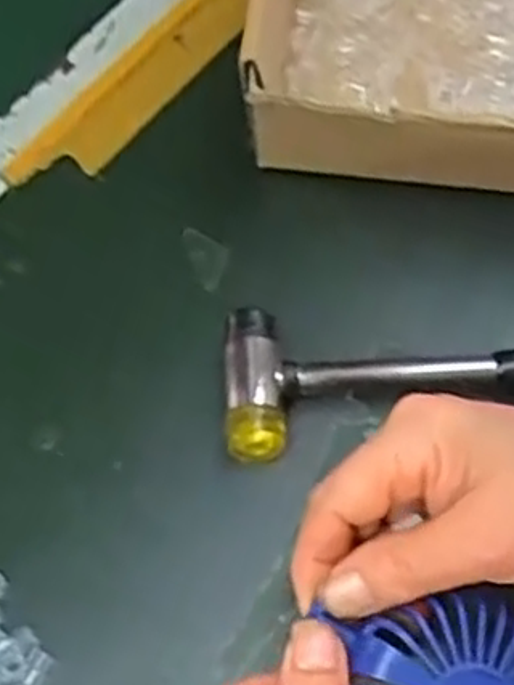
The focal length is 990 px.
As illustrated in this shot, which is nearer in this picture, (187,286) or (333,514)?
(333,514)

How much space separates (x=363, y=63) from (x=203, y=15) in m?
0.088

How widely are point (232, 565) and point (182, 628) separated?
0.102ft

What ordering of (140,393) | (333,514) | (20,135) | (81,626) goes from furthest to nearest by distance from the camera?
(20,135) → (140,393) → (81,626) → (333,514)

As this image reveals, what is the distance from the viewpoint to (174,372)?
430 millimetres

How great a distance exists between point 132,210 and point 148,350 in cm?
6.8

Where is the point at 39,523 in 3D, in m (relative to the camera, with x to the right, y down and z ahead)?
(-0.087, 0.073, 0.400)

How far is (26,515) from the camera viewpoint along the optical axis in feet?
1.322

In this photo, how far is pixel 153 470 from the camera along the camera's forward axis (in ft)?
1.335

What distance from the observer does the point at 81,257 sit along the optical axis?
1.483 ft

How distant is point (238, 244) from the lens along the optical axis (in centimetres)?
45.0

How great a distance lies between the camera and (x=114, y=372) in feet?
1.418

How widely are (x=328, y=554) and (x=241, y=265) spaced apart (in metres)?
0.164

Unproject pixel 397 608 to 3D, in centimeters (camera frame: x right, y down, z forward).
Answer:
(4.7, 8.9, 32.2)

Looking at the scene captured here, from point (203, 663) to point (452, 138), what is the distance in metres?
0.234

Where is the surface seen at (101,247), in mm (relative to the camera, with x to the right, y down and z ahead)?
(-68, -41, 454)

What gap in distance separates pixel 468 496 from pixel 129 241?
0.211 meters

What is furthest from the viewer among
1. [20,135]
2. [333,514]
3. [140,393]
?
[20,135]

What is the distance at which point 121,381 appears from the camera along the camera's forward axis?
1.414 ft

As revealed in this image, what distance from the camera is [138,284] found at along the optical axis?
44.8cm

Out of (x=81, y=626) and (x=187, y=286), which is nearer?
(x=81, y=626)

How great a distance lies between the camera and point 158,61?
0.486m

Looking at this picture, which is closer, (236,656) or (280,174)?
(236,656)
